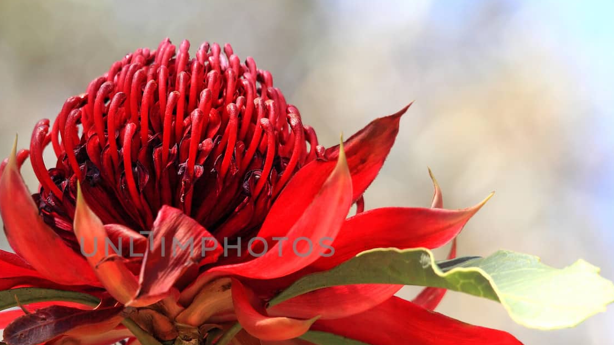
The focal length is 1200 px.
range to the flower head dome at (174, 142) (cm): 31
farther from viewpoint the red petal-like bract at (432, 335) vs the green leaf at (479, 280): red petal-like bract
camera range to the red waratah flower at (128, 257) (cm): 29
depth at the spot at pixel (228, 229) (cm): 31
